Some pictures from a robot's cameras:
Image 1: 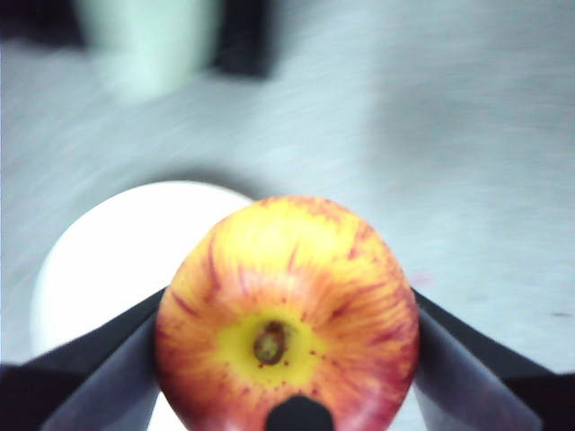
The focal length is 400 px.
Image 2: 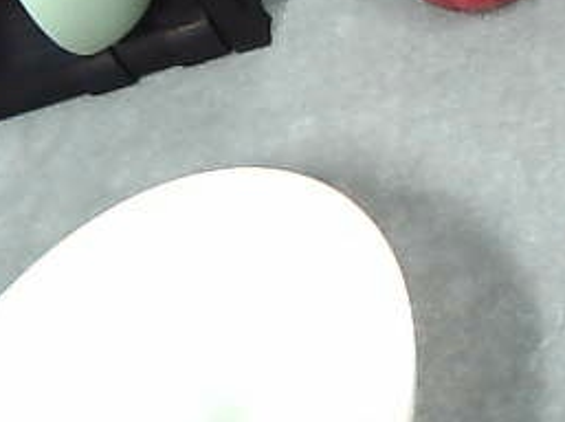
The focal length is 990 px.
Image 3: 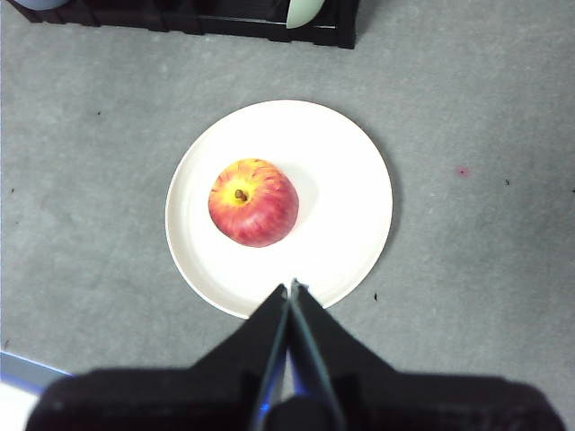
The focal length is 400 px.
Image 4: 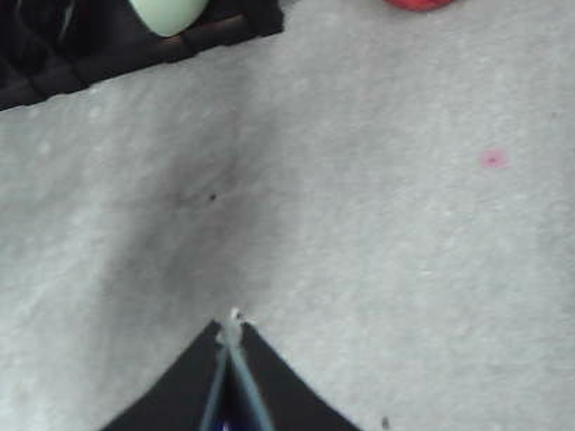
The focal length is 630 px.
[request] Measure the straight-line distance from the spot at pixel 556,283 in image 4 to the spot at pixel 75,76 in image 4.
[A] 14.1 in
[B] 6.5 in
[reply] [A] 14.1 in
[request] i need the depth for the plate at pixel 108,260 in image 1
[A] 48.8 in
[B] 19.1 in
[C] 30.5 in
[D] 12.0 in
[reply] [D] 12.0 in
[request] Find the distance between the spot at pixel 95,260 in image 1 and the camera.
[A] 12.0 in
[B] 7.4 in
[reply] [A] 12.0 in
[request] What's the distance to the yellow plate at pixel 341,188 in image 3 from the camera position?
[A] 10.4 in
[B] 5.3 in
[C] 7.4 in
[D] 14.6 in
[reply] [D] 14.6 in
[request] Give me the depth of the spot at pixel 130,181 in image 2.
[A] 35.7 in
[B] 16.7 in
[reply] [B] 16.7 in
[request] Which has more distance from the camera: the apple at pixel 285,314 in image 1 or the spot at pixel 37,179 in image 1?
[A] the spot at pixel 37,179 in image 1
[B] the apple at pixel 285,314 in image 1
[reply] [A] the spot at pixel 37,179 in image 1
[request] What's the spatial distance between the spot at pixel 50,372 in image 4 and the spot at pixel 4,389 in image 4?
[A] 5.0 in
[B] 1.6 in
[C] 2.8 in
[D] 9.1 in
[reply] [B] 1.6 in
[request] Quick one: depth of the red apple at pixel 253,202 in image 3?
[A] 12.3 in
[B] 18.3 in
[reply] [A] 12.3 in
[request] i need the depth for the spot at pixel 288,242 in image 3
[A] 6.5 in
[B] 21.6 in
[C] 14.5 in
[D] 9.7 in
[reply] [C] 14.5 in
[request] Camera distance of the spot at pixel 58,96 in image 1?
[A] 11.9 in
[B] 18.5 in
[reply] [A] 11.9 in
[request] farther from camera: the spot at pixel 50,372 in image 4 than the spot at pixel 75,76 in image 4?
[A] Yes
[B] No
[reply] [B] No
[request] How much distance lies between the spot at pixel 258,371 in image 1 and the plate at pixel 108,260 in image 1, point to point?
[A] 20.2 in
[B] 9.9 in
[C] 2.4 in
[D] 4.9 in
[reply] [B] 9.9 in
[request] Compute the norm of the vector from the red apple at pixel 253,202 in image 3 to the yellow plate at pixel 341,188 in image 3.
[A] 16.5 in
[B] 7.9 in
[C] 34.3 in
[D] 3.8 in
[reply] [D] 3.8 in
